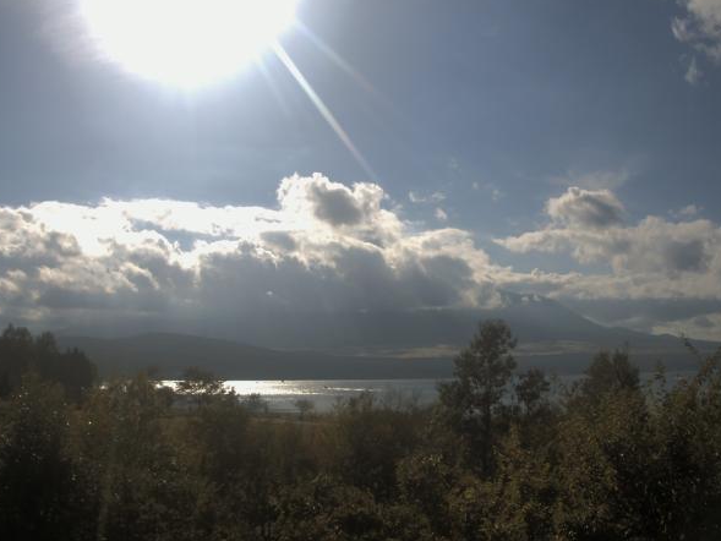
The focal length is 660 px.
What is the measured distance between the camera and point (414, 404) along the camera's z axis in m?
54.1

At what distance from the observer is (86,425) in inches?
1001

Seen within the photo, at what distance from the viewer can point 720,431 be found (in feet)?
37.9

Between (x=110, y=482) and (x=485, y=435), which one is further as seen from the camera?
(x=485, y=435)

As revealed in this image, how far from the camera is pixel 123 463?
21.1 meters

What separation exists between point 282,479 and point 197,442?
1127 cm

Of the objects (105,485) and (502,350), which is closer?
(105,485)

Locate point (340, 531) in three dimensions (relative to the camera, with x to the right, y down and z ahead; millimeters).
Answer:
(-478, 6378, 16173)

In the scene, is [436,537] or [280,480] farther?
[280,480]

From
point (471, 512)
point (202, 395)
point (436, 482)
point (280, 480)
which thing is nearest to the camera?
point (471, 512)

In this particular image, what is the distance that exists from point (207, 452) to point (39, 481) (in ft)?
73.7

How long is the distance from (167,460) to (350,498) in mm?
8176

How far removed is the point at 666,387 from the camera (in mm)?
14585

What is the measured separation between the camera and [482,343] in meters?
46.0

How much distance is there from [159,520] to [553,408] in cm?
3819

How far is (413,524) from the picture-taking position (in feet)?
53.9

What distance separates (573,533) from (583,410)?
620 cm

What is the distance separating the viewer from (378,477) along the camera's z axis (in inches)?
1329

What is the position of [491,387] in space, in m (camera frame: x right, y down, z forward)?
(9.02, 8.07, 45.78)

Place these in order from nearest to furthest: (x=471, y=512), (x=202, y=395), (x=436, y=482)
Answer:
(x=471, y=512) → (x=436, y=482) → (x=202, y=395)

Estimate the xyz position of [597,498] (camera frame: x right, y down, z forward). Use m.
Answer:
(4.20, 4.04, 11.78)

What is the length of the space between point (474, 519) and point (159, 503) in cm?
866

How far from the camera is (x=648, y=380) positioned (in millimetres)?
14573
